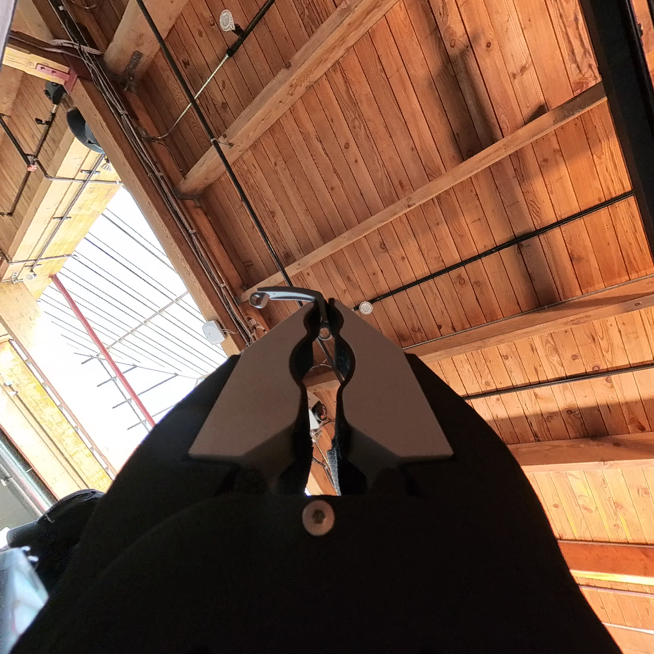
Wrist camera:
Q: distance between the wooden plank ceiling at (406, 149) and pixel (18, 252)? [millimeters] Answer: about 6138 mm
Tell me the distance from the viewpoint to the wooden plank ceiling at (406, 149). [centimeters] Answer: about 214.8 cm
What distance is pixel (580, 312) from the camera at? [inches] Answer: about 74.2 in
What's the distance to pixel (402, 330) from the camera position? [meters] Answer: about 2.694 m
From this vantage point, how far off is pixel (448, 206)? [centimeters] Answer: about 217.5 cm
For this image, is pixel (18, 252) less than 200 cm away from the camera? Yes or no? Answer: no
